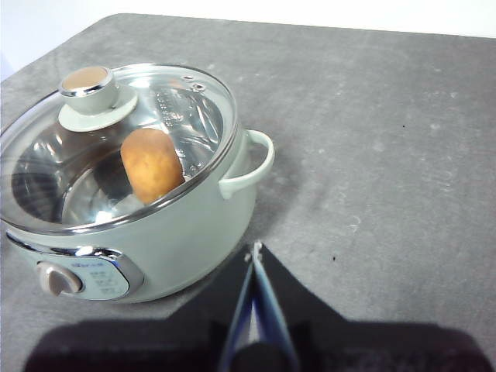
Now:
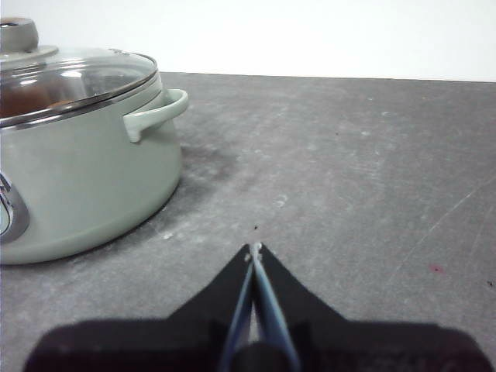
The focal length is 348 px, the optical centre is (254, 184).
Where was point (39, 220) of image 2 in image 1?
[153, 279]
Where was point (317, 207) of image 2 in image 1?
[392, 234]
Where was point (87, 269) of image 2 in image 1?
hidden
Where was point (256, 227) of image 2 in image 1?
[334, 258]
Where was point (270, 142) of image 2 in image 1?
[333, 138]
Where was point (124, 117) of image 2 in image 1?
[219, 182]
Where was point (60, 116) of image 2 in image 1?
[170, 201]
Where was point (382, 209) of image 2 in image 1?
[458, 240]
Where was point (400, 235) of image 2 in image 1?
[476, 275]
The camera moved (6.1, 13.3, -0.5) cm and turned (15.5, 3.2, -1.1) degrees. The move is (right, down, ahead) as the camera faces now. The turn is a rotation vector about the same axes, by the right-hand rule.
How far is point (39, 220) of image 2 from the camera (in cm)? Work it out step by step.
Same point in image 1: (153, 279)
Lens distortion: small
Without the rotation = (153, 279) rotated by (-15.5, -3.2, 1.1) degrees = (114, 392)
Disparity in y = 392 - 220 = 172 px
Pixels from centre = 392 - 184 = 208 px
Depth = (focal length × move down - pixels from centre × move ahead) / disparity = (348 × 13.3 - 208 × (-0.5)) / 172 = (4628.4 - (-104)) / 172 = 4732.4 / 172 = 27.5 cm
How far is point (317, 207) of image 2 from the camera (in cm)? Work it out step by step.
Same point in image 1: (392, 234)
Lens distortion: small
Without the rotation = (392, 234) rotated by (-15.5, -3.2, 1.1) degrees = (378, 337)
Disparity in y = 337 - 207 = 130 px
Pixels from centre = 337 - 184 = 153 px
Depth = (focal length × move down - pixels from centre × move ahead) / disparity = (348 × 13.3 - 153 × (-0.5)) / 130 = (4628.4 - (-76.5)) / 130 = 4704.9 / 130 = 36.2 cm
